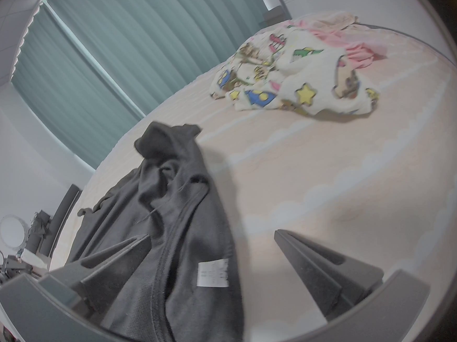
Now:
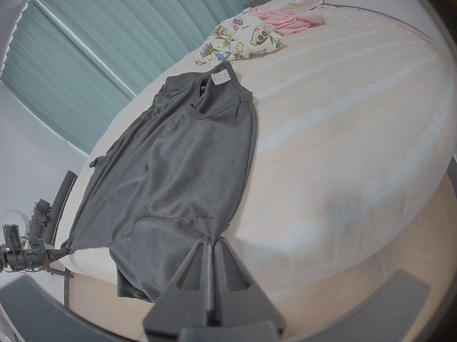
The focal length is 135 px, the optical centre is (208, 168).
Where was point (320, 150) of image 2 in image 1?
out of view
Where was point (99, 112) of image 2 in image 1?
[106, 129]
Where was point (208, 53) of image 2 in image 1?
[229, 84]
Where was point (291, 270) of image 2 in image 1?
out of view
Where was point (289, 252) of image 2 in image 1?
out of view
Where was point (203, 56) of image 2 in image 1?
[223, 88]
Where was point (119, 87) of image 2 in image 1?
[128, 105]
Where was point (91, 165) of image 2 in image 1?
[79, 214]
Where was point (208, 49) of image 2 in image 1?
[229, 78]
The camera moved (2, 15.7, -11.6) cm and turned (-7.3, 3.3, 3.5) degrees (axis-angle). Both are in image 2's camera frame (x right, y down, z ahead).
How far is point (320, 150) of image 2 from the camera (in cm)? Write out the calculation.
Match in image 1: out of view, so can't triangulate
Depth by eye ≈ 8.3 cm
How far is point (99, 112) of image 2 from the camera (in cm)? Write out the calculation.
Match in image 1: (106, 129)
Lens distortion: too large to triangulate
Depth by eye ≈ 153.2 cm
